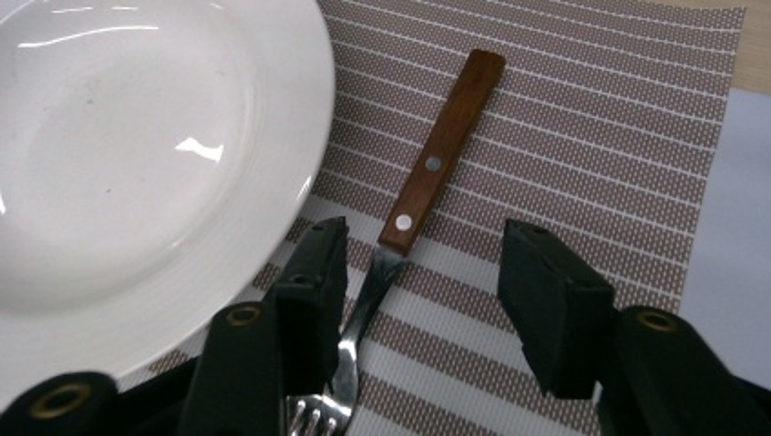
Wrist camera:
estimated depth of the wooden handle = 169 millimetres.
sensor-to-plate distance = 186 millimetres.
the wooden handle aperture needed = 15 millimetres.
